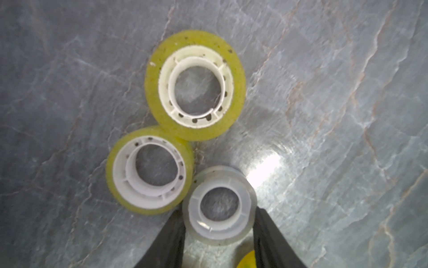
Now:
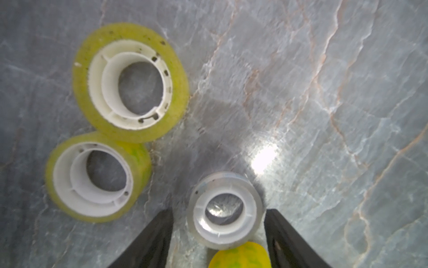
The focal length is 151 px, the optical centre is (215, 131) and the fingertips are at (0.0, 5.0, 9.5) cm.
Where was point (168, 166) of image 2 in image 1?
[210, 166]
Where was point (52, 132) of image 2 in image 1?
[107, 125]
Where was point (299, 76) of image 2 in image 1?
[339, 91]
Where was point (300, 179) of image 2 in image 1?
[331, 189]
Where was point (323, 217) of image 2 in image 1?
[350, 228]
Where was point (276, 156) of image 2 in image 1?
[311, 164]
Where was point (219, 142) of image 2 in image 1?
[259, 147]
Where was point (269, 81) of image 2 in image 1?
[311, 93]
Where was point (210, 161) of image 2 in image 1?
[249, 164]
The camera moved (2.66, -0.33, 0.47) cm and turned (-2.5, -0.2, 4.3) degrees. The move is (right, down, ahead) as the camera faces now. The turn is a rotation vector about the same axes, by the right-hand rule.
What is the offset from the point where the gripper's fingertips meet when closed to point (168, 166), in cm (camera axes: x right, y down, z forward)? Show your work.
In image 1: (210, 166)
Lens distortion: small
Corrected for the turn = (210, 166) rotated by (2.5, 0.2, -4.3) degrees = (213, 159)
Parallax in x = 213 - 168 = 45 px
Pixels from centre = 213 - 215 = -2 px
Depth = (focal length * move right - pixels from centre * move ahead) / parallax = (151 * 2.66 - (-2) * 0.47) / 45 = (401.66 - (-0.94)) / 45 = 402.6 / 45 = 8.9 cm
Right of the camera ~ -2.8 cm
Down from the camera ~ 1.9 cm
From the fingertips = (right, down, depth) - fingertips = (-2.8, 1.9, 8.9) - (0.0, 5.0, 9.5) = (-2.8, -3.1, -0.6) cm
Between the fingers? no
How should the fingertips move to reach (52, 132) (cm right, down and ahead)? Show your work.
In image 1: (107, 125)
Lens distortion: small
Corrected for the turn = (107, 125) rotated by (2.5, 0.2, -4.3) degrees = (107, 127)
Parallax in x = 107 - 52 = 55 px
Pixels from centre = 107 - 215 = -108 px
Depth = (focal length * move right - pixels from centre * move ahead) / parallax = (151 * 2.66 - (-108) * 0.47) / 55 = (401.66 - (-50.76)) / 55 = 452.42 / 55 = 8.2 cm
Right of the camera = (x - centre x) * depth / focal length = (52 - 215) * 8.2 / 151 = -8.9 cm
Down from the camera = (y - centre y) * depth / focal length = (132 - 131) * 8.2 / 151 = 0.1 cm
From the fingertips = (right, down, depth) - fingertips = (-8.9, 0.1, 8.2) - (0.0, 5.0, 9.5) = (-8.9, -4.9, -1.3) cm
Between the fingers? no
